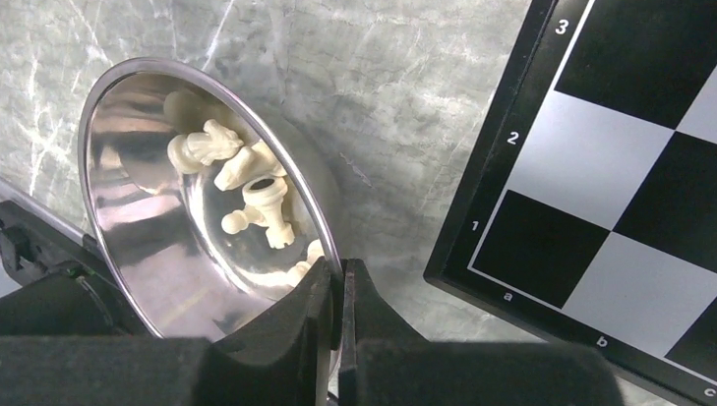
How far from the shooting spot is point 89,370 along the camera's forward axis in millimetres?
31

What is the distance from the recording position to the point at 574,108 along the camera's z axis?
11.8 centimetres

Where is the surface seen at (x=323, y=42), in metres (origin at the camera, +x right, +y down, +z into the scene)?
(-0.013, -0.060, 0.161)

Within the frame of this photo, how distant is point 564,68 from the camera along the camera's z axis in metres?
0.116

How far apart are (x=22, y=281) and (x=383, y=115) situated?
332 millimetres

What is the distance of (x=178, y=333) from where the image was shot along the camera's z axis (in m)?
0.196

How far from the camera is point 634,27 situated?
10.6 cm

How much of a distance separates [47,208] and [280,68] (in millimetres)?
227

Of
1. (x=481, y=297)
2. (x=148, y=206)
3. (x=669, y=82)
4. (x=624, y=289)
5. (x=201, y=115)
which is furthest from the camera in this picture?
(x=148, y=206)

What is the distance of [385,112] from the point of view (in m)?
0.160

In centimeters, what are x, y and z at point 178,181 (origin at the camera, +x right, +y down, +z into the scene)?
(-8.5, -1.0, 20.2)

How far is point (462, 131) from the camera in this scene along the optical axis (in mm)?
150

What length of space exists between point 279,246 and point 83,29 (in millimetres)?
152

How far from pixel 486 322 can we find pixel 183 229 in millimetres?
147

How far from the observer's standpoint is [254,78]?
0.590 feet

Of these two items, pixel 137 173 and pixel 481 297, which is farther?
pixel 137 173

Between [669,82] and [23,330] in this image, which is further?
[23,330]

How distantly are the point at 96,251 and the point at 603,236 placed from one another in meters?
0.292

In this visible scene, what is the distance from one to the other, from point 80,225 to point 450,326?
0.821 ft

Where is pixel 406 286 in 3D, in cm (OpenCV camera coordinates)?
(2.1, 3.6, 18.4)

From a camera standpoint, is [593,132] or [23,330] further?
[23,330]

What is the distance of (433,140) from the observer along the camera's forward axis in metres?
0.156

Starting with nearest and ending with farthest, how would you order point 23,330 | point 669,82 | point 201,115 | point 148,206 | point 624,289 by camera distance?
point 669,82, point 624,289, point 201,115, point 148,206, point 23,330
